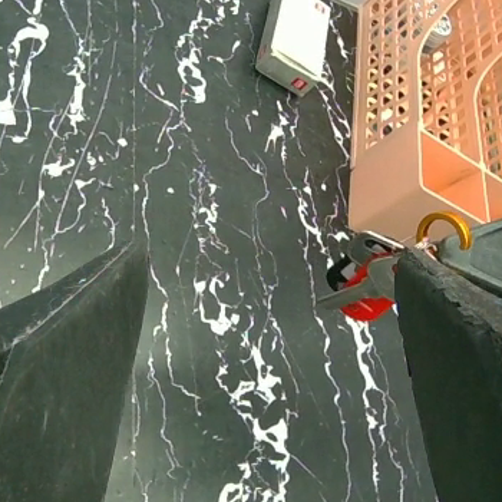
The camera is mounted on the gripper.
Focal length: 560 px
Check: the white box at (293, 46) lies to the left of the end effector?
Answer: No
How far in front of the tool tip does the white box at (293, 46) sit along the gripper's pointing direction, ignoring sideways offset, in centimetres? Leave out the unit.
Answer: 35
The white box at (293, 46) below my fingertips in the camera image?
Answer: No
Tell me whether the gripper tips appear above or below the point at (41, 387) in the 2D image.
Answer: Above
